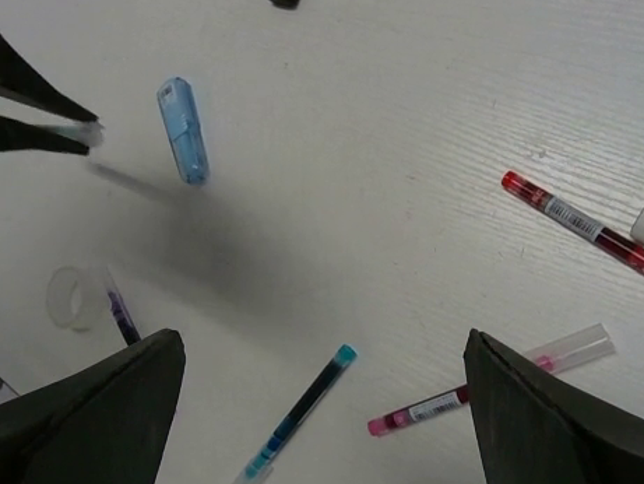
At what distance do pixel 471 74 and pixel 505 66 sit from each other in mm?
19

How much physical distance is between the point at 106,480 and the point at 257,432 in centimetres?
27.0

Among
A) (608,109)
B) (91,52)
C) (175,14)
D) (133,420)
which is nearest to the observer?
(133,420)

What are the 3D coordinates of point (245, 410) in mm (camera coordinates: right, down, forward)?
(-52, 114, 366)

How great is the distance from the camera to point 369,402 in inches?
12.69

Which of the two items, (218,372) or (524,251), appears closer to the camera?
(524,251)

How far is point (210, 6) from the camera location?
1.434ft

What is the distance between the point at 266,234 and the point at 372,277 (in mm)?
87

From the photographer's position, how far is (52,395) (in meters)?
0.097

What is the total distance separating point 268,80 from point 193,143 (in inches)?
2.85

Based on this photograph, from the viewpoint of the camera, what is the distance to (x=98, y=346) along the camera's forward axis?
17.68 inches

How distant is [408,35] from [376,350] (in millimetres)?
195

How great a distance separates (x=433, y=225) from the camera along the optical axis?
31.9 centimetres

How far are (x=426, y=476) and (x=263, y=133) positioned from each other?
24.9 centimetres

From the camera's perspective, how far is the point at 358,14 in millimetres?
367

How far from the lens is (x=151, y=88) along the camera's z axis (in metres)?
0.458

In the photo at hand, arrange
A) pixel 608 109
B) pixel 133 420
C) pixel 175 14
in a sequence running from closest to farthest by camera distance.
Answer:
pixel 133 420 → pixel 608 109 → pixel 175 14

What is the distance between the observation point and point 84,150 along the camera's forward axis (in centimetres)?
33.9

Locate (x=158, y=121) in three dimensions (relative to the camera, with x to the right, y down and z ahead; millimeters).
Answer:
(-130, -95, 449)

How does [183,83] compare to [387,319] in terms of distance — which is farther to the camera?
[183,83]

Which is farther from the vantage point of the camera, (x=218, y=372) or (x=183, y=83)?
(x=183, y=83)

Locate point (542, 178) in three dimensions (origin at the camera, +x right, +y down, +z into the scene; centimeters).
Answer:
(11.9, -3.4, 29.1)

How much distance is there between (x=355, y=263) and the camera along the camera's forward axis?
1.118 ft
